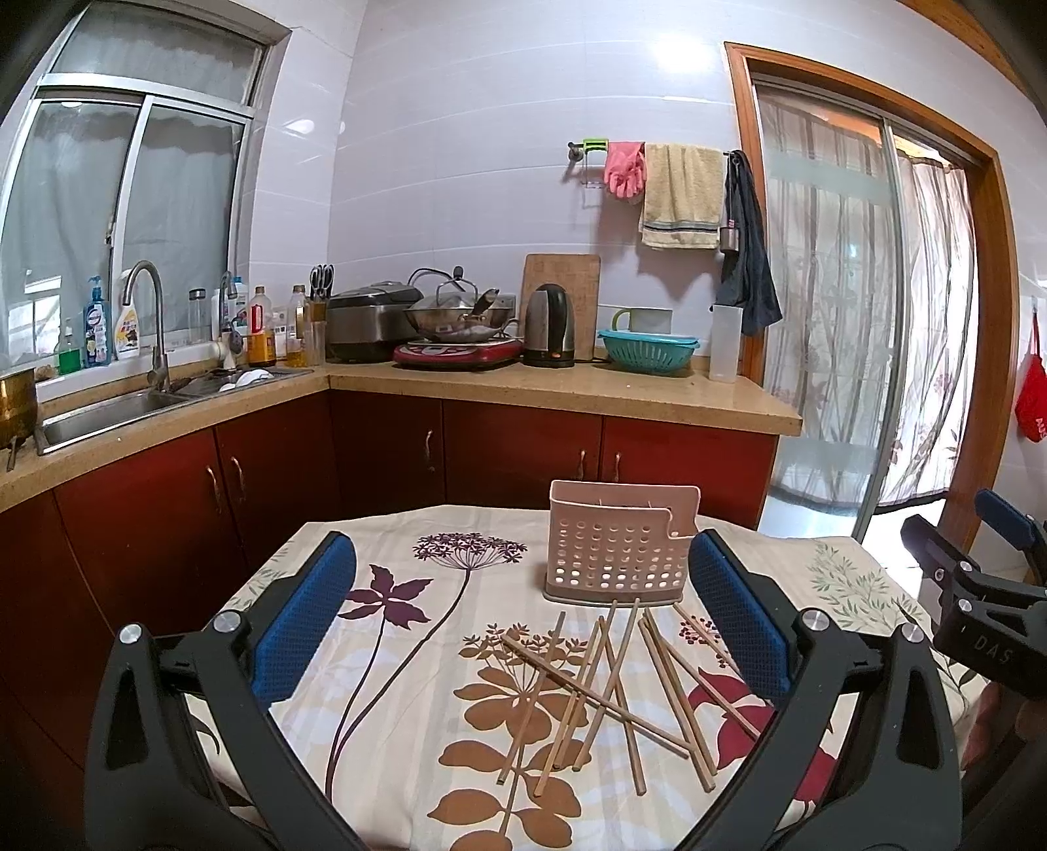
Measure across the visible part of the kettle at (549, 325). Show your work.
Actual size ~ 13.9 cm
Edge pixels: (525, 325), (574, 325)
Size in pixels = 574 - 525 = 49 px
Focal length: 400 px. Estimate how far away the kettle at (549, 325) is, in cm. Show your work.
Depth = focal length * actual size / size in pixels = 400 * 13.9 / 49 = 113.5 cm
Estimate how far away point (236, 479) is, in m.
0.720
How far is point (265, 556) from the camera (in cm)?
80.2
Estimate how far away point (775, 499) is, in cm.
143.5
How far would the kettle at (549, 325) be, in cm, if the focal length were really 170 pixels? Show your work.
Depth = focal length * actual size / size in pixels = 170 * 13.9 / 49 = 48.2 cm
